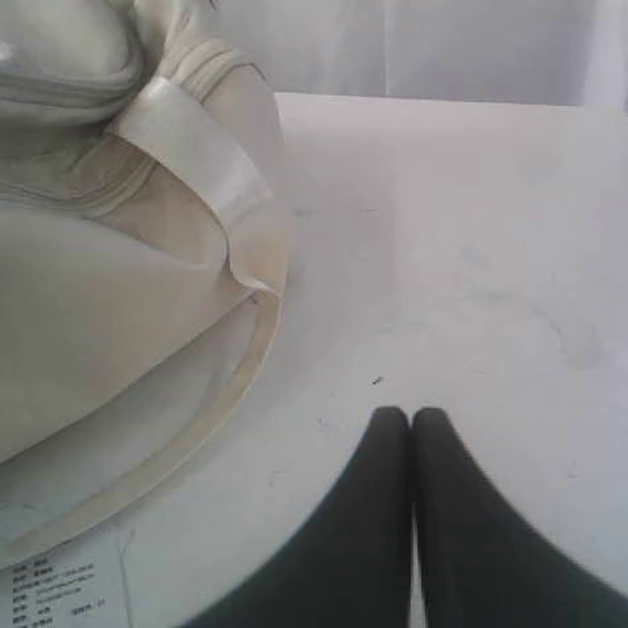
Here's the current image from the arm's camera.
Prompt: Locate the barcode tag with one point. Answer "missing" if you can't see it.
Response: column 47, row 590

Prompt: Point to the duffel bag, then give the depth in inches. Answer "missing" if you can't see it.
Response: column 101, row 301, 11 in

